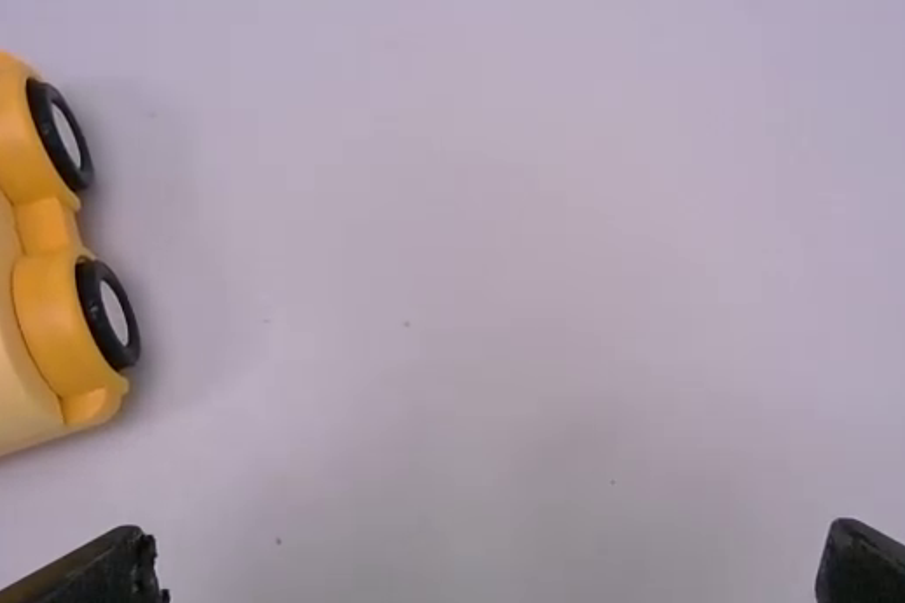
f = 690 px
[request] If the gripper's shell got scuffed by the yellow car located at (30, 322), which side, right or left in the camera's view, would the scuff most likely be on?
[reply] left
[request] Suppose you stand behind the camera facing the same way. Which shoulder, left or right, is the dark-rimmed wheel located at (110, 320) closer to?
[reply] left
